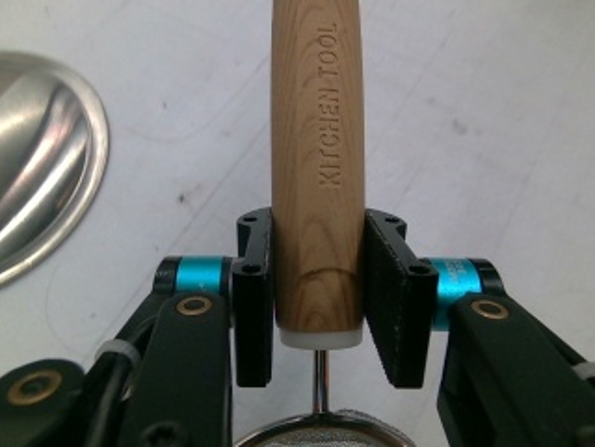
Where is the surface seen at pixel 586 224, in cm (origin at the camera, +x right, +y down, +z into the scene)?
(13.7, 0.0, 19.7)

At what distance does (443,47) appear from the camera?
23.9 centimetres

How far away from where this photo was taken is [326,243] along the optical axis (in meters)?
0.092

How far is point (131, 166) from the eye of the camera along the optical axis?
20.0 centimetres

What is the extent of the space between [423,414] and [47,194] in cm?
19.3

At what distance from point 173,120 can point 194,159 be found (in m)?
0.028

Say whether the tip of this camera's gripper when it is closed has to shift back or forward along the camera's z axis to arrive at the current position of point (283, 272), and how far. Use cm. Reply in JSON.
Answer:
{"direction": "back", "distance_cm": 2.0}

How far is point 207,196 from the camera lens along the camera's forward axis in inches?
7.68

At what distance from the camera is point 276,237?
9.6 centimetres

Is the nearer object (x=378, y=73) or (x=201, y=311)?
(x=201, y=311)

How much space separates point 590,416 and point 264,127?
0.186 m

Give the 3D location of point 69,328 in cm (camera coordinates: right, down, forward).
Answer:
(-9.8, 4.5, 16.8)

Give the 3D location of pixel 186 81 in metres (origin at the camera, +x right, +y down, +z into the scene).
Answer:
(-0.062, -0.079, 0.222)

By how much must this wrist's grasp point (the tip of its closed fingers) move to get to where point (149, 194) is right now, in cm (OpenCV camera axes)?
(-7.7, -2.2, 8.0)

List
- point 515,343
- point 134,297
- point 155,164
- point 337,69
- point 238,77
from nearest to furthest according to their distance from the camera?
point 515,343
point 337,69
point 134,297
point 155,164
point 238,77

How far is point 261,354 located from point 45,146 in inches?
7.07

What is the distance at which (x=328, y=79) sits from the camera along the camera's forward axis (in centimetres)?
9.2

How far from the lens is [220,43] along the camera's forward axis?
23.4cm

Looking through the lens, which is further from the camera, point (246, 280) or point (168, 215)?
point (168, 215)

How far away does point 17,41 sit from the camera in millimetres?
229

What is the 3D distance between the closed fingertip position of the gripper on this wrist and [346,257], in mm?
22

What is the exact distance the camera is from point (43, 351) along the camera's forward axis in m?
0.164

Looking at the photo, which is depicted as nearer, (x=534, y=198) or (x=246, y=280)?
(x=246, y=280)

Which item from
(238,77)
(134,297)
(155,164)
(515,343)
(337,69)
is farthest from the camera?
(238,77)

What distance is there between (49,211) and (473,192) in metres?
0.204

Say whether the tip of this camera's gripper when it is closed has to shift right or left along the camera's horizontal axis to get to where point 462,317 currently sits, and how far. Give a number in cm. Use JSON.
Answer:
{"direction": "right", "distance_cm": 2.3}

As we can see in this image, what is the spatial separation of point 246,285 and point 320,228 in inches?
0.96
